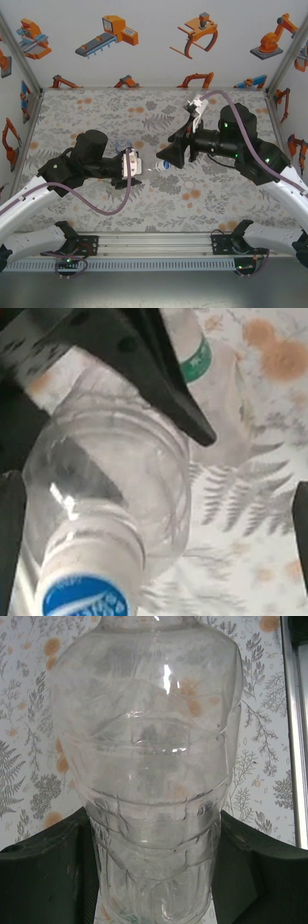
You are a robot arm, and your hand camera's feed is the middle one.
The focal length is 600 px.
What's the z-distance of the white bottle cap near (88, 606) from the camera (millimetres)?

Roughly 173 millimetres.

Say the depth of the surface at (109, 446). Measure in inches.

Roughly 8.7 inches from the viewpoint.

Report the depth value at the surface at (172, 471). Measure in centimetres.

About 23.4 centimetres from the camera.

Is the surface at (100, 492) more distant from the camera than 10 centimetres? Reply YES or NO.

YES

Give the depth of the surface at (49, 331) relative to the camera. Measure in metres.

Its depth is about 0.201 metres.

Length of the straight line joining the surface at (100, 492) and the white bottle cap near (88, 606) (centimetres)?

I get 4.6 centimetres.

